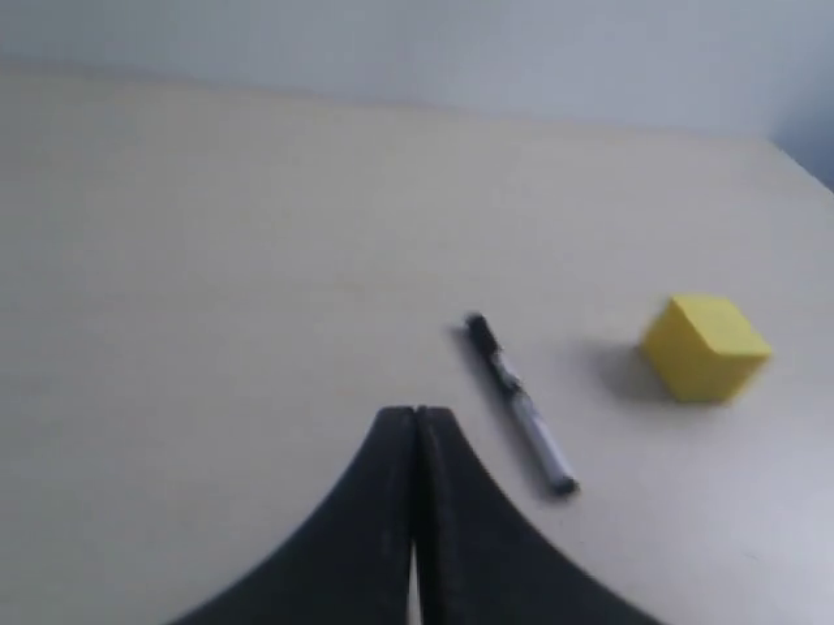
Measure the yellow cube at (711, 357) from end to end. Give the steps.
True size: about 8.5 cm
Opposite edges: (664, 310), (742, 388)
Size in the image = sqrt((742 - 664)^2 + (388 - 310)^2) = 110 px
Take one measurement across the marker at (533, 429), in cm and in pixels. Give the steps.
True size: about 14.8 cm
Opposite edges: (472, 314), (568, 494)
Size in the image = sqrt((568 - 472)^2 + (494 - 314)^2) = 204 px
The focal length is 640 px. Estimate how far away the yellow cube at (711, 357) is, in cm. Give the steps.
Depth = focal length * true size / size in the image = 640 * 8.5 / 110 = 49.5 cm
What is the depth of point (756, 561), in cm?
41.4
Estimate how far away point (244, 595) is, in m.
0.062
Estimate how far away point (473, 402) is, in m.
0.447
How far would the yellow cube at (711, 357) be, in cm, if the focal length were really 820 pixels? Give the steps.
Depth = focal length * true size / size in the image = 820 * 8.5 / 110 = 63.4 cm
